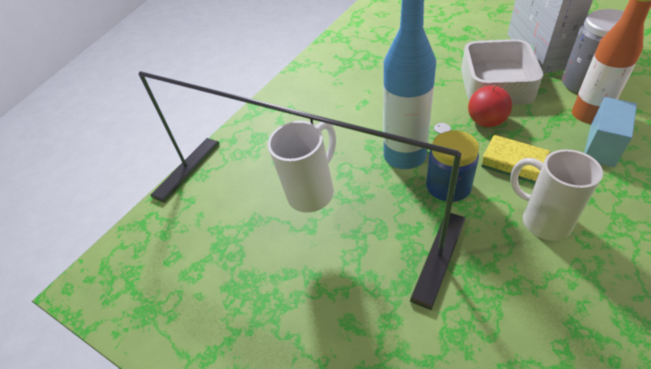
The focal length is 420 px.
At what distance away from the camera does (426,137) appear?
0.689 meters

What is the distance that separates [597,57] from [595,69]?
2.0cm

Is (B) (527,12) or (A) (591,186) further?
(B) (527,12)

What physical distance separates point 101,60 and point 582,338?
2.615 m

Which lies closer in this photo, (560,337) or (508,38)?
(560,337)

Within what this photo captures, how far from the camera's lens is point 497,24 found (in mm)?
1012

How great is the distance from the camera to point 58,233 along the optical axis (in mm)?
1545

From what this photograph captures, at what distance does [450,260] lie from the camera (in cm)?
59.2

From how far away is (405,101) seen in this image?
2.030 feet

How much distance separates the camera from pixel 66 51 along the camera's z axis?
7.810ft

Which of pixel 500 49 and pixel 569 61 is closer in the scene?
pixel 569 61

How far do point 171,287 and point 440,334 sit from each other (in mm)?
379

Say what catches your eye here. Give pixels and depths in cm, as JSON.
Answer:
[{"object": "block", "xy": [611, 131], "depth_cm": 64.5}, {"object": "sponge", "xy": [511, 154], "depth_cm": 68.7}, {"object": "mug", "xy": [557, 197], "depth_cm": 54.2}]

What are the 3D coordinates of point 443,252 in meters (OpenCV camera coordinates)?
(0.166, 0.096, 0.592)

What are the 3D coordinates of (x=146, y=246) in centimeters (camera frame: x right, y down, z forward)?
(-28.5, 9.8, 66.8)

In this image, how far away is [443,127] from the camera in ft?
2.562

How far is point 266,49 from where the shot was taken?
2.286 metres

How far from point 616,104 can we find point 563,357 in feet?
1.412
